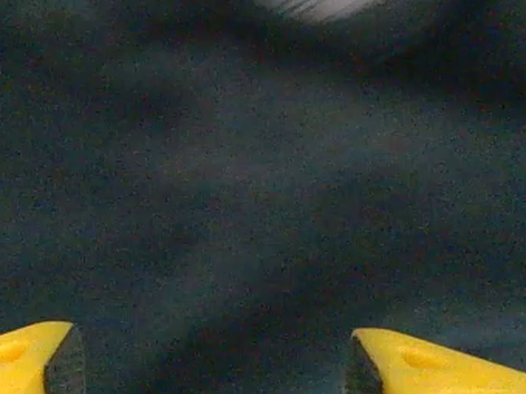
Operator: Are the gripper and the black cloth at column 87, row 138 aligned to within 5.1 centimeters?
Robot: yes
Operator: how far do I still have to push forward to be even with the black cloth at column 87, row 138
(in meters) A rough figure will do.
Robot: Close to 0.06 meters.
